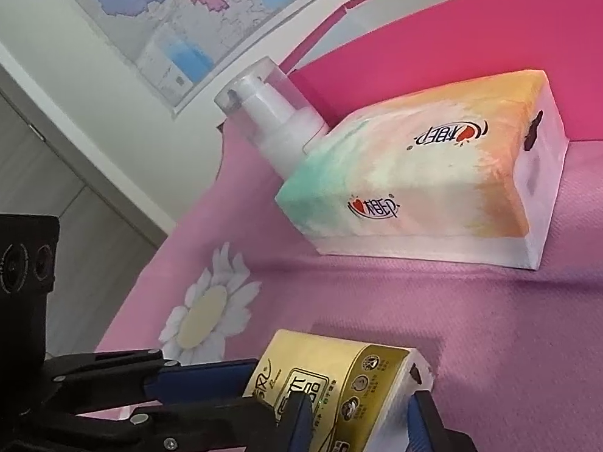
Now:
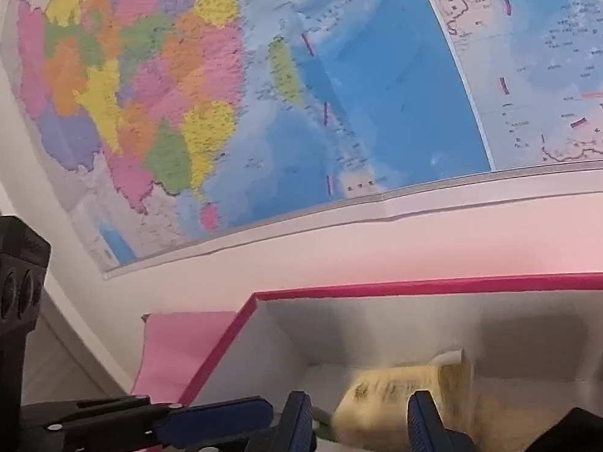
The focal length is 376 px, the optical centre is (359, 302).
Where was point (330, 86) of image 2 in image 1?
out of view
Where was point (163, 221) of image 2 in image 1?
[245, 5]
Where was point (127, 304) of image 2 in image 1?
[199, 132]
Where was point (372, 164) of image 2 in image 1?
out of view
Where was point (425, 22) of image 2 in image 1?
out of view
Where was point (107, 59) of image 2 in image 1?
out of view
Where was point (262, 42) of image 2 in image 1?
out of view
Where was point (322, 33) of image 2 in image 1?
out of view
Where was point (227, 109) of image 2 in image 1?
out of view
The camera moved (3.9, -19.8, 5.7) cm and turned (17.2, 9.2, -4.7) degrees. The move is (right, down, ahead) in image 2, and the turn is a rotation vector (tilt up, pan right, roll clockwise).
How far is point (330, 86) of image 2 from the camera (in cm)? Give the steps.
In image 1: out of view, so can't triangulate
Depth by eye ≈ 20.4 cm
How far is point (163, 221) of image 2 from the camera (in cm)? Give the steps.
In image 1: (245, 5)
Lens distortion: too large to triangulate
Depth by eye ≈ 39.7 cm
